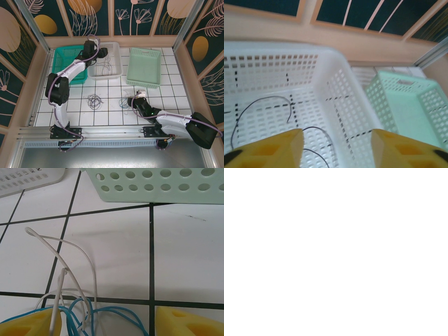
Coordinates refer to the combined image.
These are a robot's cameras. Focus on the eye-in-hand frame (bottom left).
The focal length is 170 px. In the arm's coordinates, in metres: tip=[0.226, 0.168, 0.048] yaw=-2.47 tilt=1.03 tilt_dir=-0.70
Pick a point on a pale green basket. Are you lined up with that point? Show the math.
Pale green basket: at (158, 178)
Going straight down, the gripper lands at: (124, 325)
Error right in the picture ≈ 0.046 m
Error up in the picture ≈ 0.108 m
Picture right, in the arm's axes = (cos(yaw), sin(yaw)) = (cos(-2.47), sin(-2.47)) = (-0.783, -0.622)
Picture up, in the arm's axes = (-sin(yaw), cos(yaw)) = (0.622, -0.783)
Move = error right × picture right + error up × picture up = 0.046 × (-0.783, -0.622) + 0.108 × (0.622, -0.783) = (0.031, -0.113) m
Goal = tip + move = (0.226, 0.168) + (0.031, -0.113) = (0.257, 0.055) m
Distance to move = √(0.031² + (-0.113)²) = 0.117 m
Lined up (within 0.02 m)? 0.117 ≥ 0.02, so no
